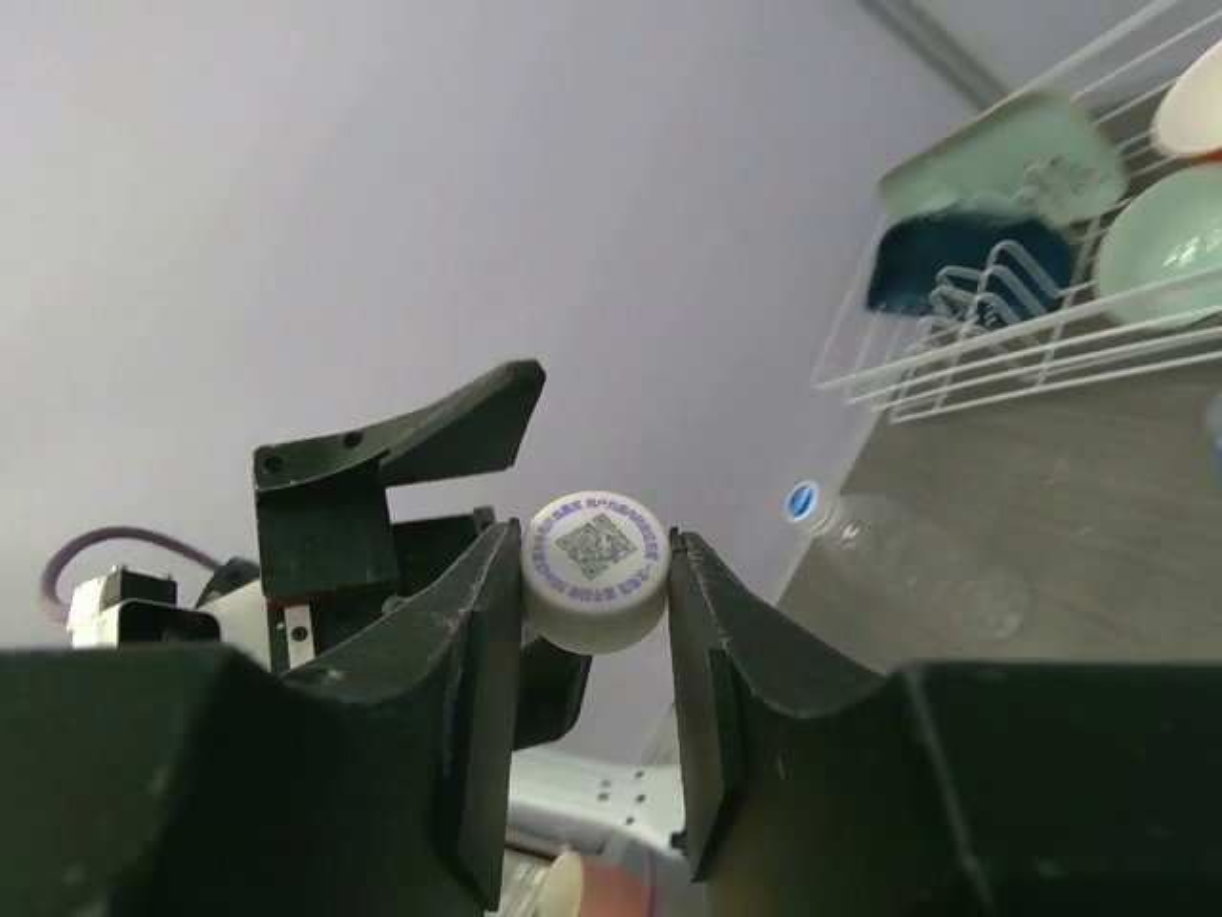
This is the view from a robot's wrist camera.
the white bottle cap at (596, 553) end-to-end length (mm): 32
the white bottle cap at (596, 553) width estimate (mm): 23
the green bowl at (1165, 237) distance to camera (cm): 51.7
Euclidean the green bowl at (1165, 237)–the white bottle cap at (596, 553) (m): 0.567
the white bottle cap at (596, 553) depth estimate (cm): 14.2
